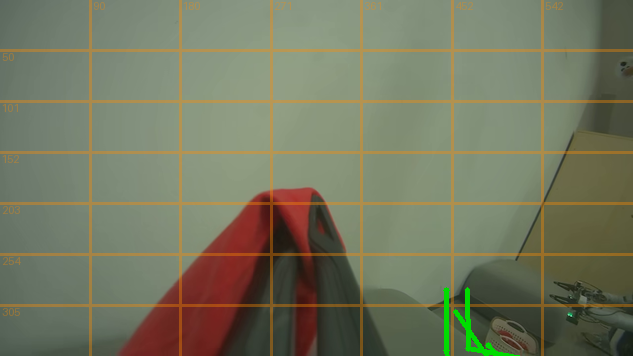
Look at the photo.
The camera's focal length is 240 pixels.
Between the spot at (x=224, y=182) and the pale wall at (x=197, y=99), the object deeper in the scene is the spot at (x=224, y=182).
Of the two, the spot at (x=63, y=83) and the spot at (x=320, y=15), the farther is the spot at (x=320, y=15).
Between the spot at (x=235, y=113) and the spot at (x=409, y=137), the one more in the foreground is the spot at (x=235, y=113).
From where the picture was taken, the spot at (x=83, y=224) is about 326 millimeters away.
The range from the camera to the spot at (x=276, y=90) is 355 millimeters.
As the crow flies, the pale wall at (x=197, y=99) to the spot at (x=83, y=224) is 238 millimeters.
